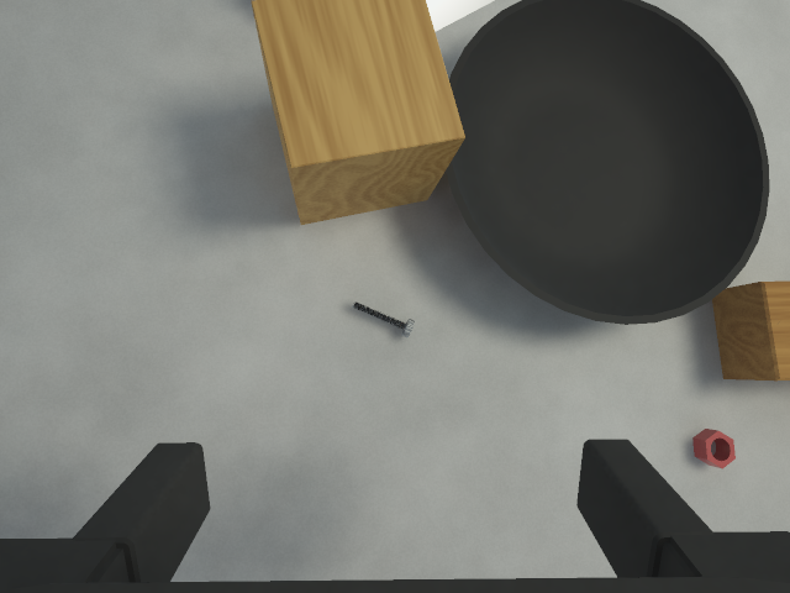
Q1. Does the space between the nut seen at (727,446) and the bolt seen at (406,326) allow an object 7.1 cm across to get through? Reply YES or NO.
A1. YES.

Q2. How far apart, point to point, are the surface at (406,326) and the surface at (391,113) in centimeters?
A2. Approx. 7.5 cm.

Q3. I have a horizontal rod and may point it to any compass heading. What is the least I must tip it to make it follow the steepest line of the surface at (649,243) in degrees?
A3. Approx. 20 degrees.

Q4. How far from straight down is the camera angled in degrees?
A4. Approx. 12 degrees.

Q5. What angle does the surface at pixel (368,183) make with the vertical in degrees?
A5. Approx. 0 degrees.

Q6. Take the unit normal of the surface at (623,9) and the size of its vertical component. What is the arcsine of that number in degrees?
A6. Approx. 34 degrees.

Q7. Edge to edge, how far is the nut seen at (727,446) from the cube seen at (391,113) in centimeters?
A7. Approx. 14.8 cm.

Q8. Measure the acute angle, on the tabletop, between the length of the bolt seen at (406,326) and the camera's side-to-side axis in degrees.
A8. Approx. 23 degrees.

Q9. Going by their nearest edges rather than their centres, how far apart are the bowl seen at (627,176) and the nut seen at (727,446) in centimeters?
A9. Approx. 5.5 cm.

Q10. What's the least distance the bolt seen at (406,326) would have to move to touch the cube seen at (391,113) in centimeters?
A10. Approx. 3.4 cm.

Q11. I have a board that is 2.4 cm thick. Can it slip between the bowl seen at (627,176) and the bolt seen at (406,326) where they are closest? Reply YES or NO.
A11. YES.

